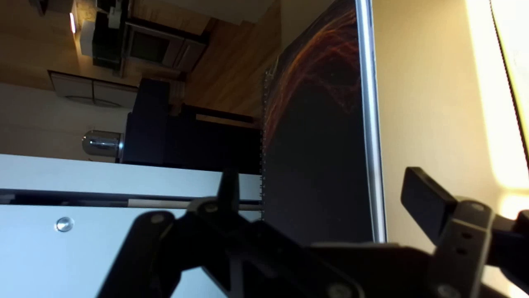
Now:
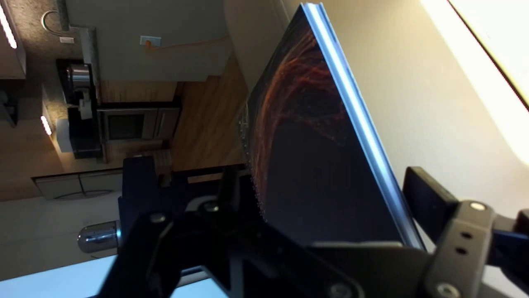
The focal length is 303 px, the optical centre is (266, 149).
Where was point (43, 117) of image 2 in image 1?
[71, 14]
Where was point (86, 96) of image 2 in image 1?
[118, 5]
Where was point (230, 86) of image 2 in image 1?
[262, 38]
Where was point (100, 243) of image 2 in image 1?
[101, 149]
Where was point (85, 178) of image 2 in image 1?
[98, 86]
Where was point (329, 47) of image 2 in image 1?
[364, 29]
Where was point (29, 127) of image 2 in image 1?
[56, 19]
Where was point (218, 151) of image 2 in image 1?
[231, 98]
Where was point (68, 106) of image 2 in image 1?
[98, 10]
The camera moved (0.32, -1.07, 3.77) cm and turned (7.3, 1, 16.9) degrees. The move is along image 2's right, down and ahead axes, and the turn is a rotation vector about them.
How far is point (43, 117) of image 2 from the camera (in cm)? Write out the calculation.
Match in image 1: (71, 14)
Lens distortion: small
Corrected for the turn = (71, 14) rotated by (-7.3, -1, -16.9) degrees = (46, 117)
Parallax in x = 46 - 43 = 3 px, too small to triangulate
Estimated depth: about 327.0 cm
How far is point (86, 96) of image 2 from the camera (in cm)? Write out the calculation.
Match in image 1: (118, 5)
Lens distortion: small
Corrected for the turn = (118, 5) rotated by (-7.3, -1, -16.9) degrees = (89, 96)
Parallax in x = 89 - 86 = 3 px, too small to triangulate
Estimated depth: about 302.3 cm
